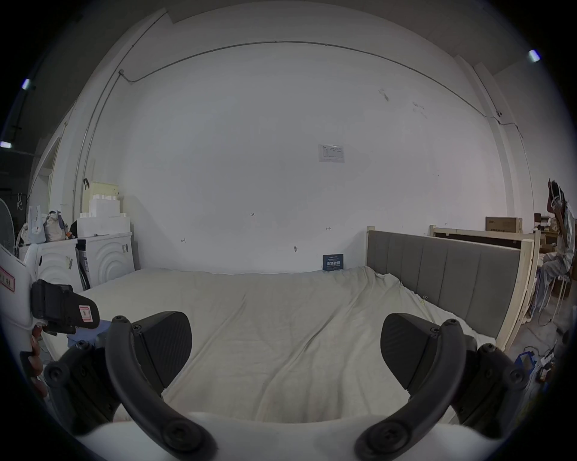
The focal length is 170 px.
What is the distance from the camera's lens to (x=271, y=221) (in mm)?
1333

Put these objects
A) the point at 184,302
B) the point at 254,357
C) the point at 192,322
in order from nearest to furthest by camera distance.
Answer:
1. the point at 254,357
2. the point at 192,322
3. the point at 184,302

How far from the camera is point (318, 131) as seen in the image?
4.307 ft

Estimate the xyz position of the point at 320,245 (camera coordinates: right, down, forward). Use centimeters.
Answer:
(25.7, 11.8, 135.6)

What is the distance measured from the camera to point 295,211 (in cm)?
133.8

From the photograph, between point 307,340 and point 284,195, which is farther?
point 284,195

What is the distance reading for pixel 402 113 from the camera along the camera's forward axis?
1.326m

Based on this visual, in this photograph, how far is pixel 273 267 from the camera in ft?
4.418

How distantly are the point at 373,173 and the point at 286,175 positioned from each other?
78.0cm

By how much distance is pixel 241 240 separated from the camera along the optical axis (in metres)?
1.329

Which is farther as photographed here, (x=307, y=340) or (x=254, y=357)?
(x=307, y=340)

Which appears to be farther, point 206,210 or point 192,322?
point 206,210

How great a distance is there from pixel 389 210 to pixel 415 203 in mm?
352

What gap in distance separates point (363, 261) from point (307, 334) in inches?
40.97

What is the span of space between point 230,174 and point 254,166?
0.212 meters

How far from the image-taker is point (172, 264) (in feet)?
4.317

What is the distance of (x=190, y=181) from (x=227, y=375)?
56.67 inches

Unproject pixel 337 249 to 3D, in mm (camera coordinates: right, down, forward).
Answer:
(404, 157, 1362)

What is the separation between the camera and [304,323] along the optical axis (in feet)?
1.912

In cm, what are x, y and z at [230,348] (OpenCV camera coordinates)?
(-18.3, 37.2, 43.7)

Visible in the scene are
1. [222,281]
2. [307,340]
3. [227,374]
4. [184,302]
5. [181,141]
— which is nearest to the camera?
[227,374]

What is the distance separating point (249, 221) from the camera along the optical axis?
4.348 feet

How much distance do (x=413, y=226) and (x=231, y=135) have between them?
189.1 centimetres
